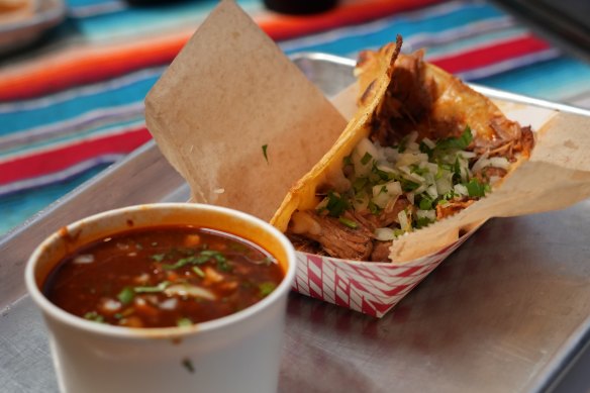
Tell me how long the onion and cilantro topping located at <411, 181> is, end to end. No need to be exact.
close to 10 centimetres
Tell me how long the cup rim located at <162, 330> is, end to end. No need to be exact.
close to 10 centimetres
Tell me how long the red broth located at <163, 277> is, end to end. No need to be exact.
close to 9 centimetres
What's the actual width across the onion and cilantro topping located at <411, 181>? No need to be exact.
Roughly 4 centimetres.
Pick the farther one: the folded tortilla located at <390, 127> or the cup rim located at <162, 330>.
Farther: the folded tortilla
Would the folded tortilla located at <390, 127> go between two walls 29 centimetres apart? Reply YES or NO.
YES
